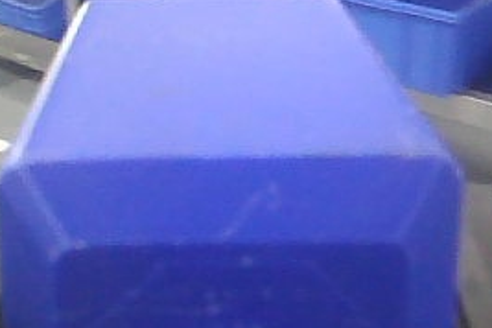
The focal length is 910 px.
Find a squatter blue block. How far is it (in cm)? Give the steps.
Location: (229, 201)
Endpoints: (2, 260), (456, 260)
Size in pixels = 456 - 2 = 454 px
Actual size ~ 4.2 cm
Distance from the camera = focal length * actual size / size in pixels = 910 * 4.2 / 454 = 8.4 cm
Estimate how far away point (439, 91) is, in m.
1.714
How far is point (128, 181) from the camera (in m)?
0.083
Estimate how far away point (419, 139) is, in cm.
8.7
